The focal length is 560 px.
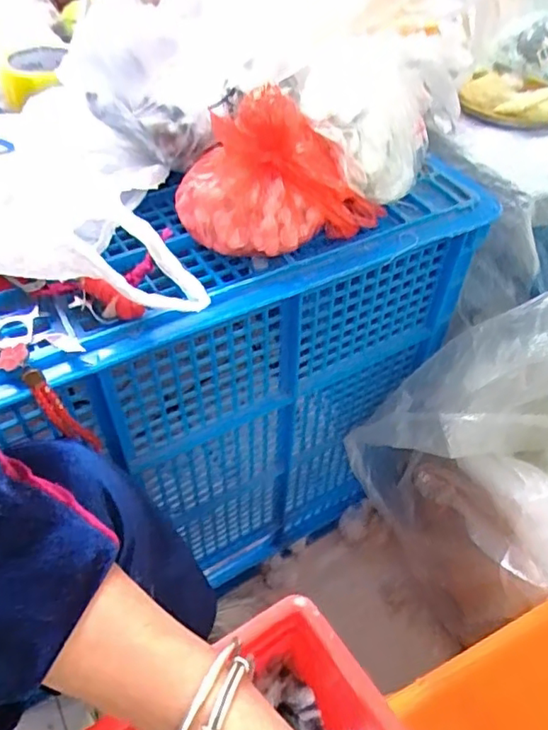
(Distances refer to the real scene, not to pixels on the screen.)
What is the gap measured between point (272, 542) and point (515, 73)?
2.271 ft

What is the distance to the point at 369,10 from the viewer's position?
1.532ft

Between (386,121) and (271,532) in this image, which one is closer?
(386,121)

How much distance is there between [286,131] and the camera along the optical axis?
0.429 meters

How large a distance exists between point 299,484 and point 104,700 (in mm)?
478

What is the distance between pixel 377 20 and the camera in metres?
0.484

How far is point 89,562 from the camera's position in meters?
0.291

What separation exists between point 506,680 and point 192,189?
402 mm

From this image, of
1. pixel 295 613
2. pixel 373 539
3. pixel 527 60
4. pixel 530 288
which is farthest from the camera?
pixel 373 539

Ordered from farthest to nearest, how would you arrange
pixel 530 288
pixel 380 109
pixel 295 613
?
pixel 530 288 → pixel 380 109 → pixel 295 613

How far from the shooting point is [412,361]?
2.177 feet

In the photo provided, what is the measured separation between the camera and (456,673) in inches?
15.04

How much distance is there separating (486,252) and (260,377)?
295 millimetres

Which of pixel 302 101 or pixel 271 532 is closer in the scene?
pixel 302 101

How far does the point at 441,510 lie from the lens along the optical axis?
58.2 centimetres

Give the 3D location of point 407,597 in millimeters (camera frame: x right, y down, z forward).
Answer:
(184, 321, 771)

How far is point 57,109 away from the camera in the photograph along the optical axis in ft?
1.751

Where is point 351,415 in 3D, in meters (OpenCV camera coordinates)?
(0.094, 0.061, 0.677)

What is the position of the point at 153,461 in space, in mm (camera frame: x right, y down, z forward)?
(-113, 91, 523)

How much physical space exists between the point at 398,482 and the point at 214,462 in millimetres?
218

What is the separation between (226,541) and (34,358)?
0.417 metres

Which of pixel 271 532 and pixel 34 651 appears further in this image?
pixel 271 532

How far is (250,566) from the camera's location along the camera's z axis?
82.8 centimetres
